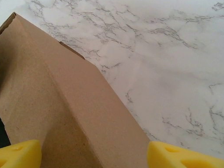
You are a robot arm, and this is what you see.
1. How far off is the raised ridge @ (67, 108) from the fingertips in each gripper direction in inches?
Left 0.6 inches, up 0.8 inches, forward 0.4 inches
